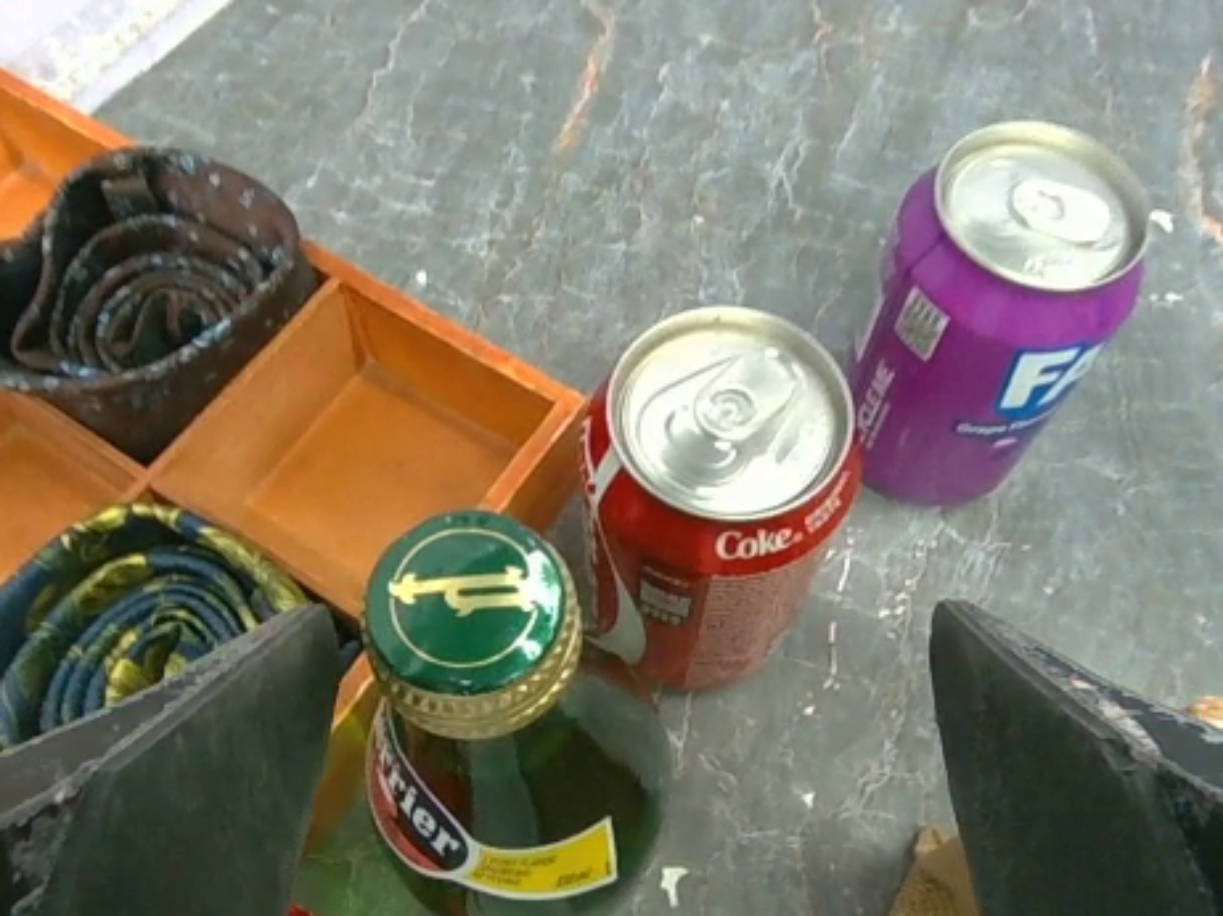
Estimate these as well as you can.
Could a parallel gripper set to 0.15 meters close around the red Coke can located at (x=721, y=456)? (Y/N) Y
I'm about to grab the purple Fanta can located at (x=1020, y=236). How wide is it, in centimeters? 5.8 centimeters or so.
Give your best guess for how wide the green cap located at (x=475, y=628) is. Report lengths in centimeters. Around 2.6 centimeters, I'd say.
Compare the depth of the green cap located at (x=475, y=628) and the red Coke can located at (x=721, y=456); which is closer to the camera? the green cap
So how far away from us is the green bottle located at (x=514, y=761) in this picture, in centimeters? 15.8 centimeters, roughly.
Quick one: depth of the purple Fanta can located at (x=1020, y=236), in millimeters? 253 millimeters.
